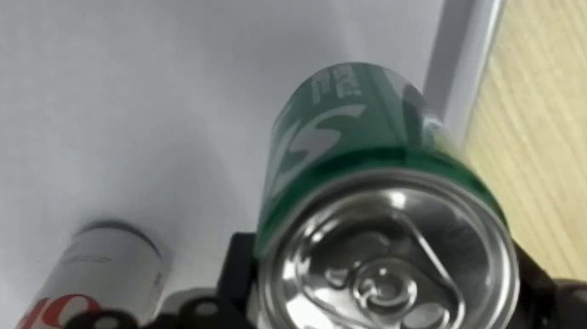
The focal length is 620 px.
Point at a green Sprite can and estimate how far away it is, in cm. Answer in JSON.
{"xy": [386, 259], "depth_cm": 13.3}
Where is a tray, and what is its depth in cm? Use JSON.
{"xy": [59, 49], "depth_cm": 28.6}
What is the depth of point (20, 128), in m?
0.31
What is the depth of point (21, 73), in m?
0.29
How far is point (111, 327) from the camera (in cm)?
11.5
